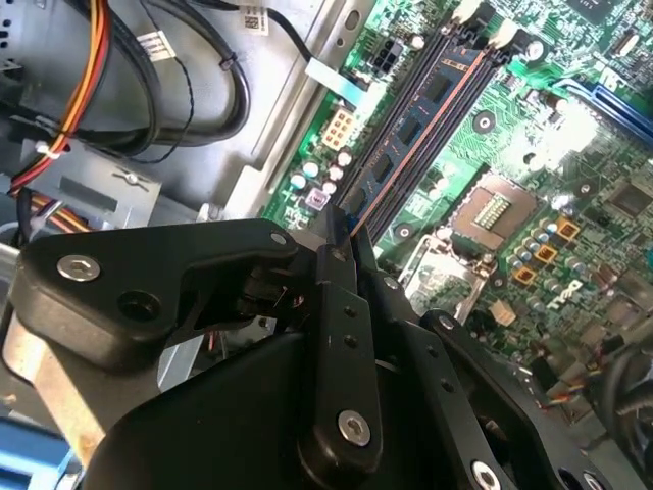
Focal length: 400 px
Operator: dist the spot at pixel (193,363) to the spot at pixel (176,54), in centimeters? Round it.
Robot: 17 cm
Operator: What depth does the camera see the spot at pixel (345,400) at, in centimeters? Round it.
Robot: 7 cm
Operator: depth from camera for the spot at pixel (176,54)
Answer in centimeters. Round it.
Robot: 21 cm
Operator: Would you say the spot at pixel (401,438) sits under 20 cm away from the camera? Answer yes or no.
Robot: yes
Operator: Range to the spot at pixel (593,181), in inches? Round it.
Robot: 9 in
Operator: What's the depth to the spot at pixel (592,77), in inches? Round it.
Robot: 8 in
